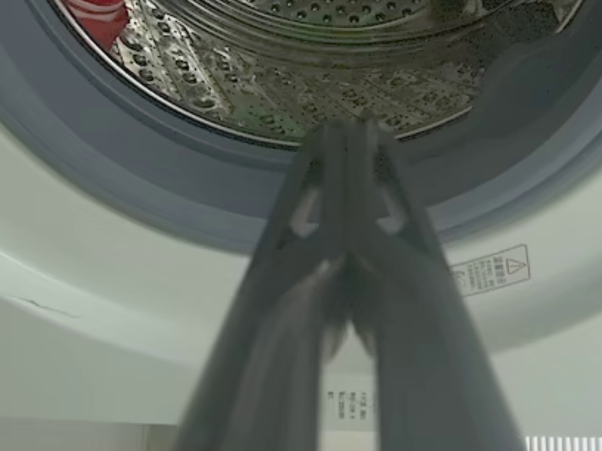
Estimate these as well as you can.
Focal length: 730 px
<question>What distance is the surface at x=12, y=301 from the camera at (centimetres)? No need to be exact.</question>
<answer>43</answer>
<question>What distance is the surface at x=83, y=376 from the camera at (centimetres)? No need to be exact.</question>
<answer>47</answer>
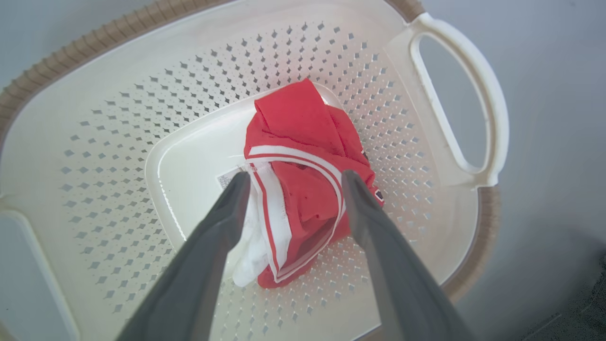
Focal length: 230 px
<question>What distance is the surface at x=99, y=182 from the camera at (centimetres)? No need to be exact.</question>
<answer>19</answer>
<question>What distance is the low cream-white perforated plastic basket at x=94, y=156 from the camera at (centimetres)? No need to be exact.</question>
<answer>19</answer>
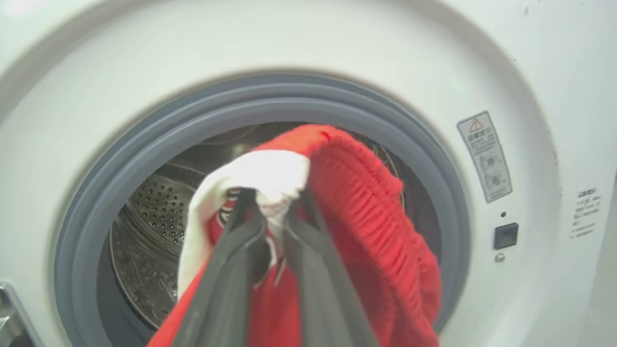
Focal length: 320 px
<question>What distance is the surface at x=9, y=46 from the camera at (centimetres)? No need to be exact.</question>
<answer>16</answer>
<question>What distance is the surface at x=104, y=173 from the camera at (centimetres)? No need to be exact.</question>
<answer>21</answer>
